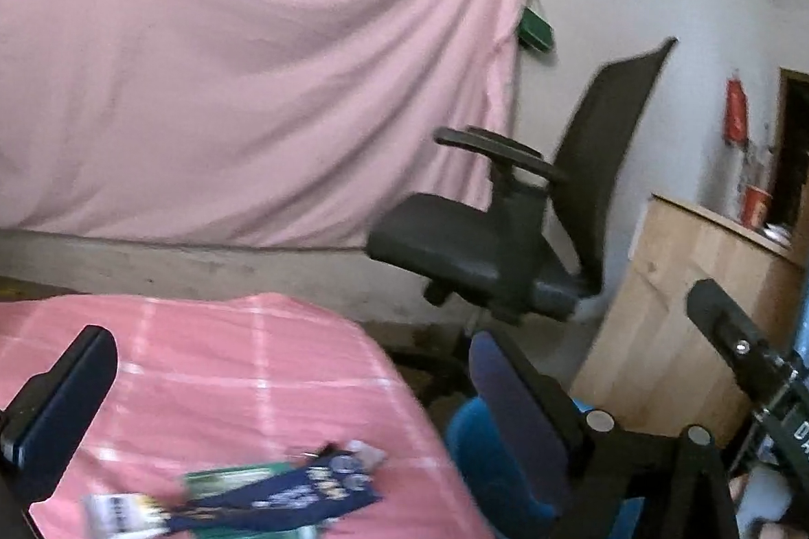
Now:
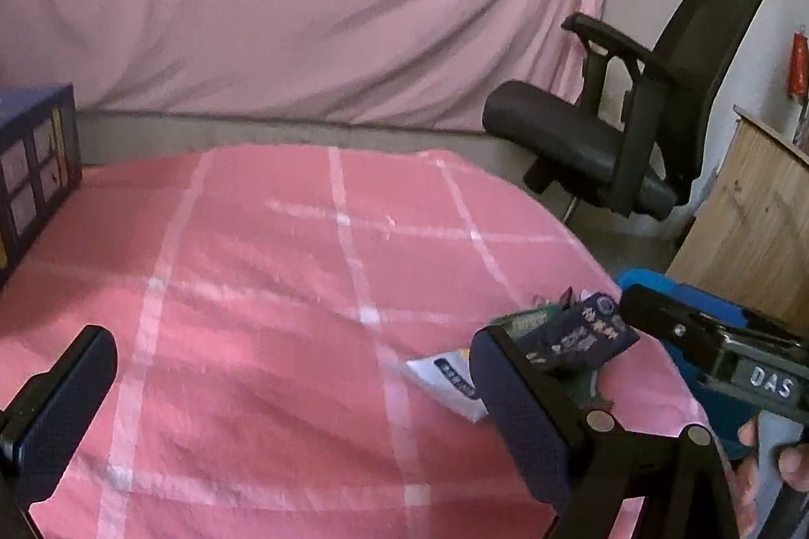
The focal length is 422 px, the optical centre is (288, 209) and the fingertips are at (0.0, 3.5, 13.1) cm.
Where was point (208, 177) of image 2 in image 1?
[32, 327]
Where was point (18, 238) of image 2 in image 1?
out of view
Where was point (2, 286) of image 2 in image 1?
out of view
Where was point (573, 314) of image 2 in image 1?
[296, 473]
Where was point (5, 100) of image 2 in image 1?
out of view
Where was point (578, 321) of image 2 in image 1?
[300, 480]
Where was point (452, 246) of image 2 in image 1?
[230, 396]
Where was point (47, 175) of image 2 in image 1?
out of view
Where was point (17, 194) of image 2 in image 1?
out of view
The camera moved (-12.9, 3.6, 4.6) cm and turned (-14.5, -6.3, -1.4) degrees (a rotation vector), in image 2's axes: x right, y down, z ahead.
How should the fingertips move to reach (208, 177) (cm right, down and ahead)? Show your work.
In image 1: (32, 327)
Lens distortion: too large to triangulate
Depth by eye ~ 30.9 cm
Right of the camera ~ -6.0 cm
Down from the camera ~ -2.4 cm
Offset = (right, down, depth) - fingertips = (-6.0, -2.4, 30.9) - (0.0, 3.5, 13.1) = (-6.0, -5.9, 17.8) cm
Would closing now pinch that exact spot? no
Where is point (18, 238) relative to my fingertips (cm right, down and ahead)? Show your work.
In image 1: out of view, so can't triangulate
Depth by eye ~ 19.2 cm
Right of the camera ~ -14.4 cm
Down from the camera ~ 1.6 cm
Offset = (right, down, depth) - fingertips = (-14.4, 1.6, 19.2) - (0.0, 3.5, 13.1) = (-14.4, -1.9, 6.1) cm
Would closing now pinch that exact spot? no
